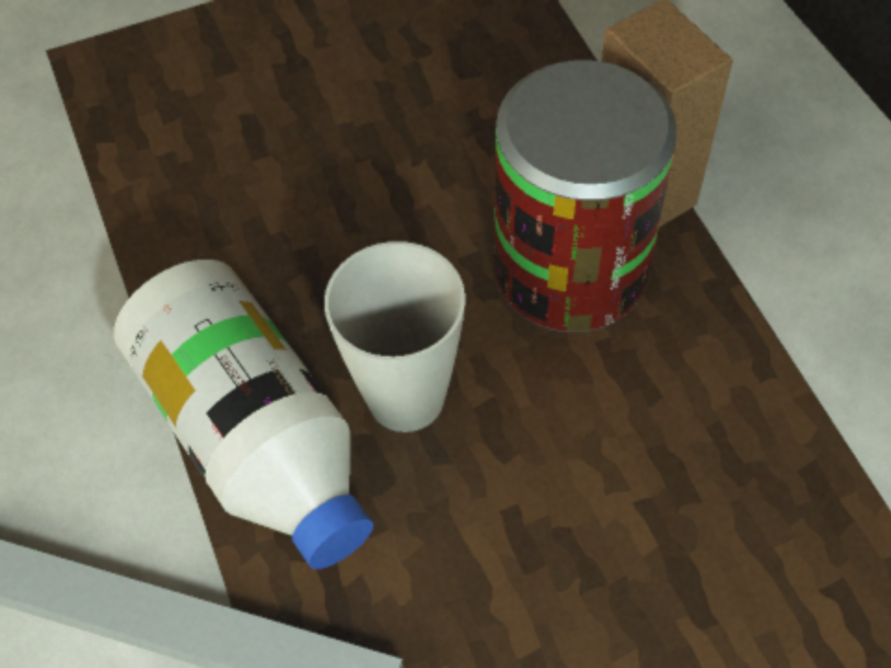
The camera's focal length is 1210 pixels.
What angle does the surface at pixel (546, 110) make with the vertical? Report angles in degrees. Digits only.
90
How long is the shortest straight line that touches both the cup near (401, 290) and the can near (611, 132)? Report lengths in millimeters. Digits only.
39
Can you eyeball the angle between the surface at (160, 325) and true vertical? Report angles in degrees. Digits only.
65
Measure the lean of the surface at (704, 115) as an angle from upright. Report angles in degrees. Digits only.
0
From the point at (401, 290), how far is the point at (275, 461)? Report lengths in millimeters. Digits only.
93
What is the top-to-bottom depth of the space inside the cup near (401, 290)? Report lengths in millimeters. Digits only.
80
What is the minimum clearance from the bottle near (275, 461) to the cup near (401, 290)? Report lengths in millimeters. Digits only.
13
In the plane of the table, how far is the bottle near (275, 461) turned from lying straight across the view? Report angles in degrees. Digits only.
55
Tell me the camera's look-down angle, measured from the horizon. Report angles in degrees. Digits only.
59
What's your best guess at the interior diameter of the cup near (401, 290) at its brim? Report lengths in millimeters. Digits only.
53
